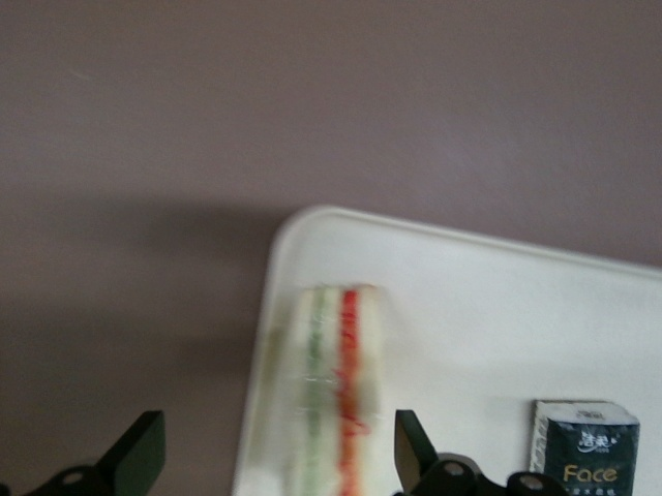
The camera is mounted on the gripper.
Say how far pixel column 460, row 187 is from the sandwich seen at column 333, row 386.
0.142 metres.
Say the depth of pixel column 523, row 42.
0.238 metres.
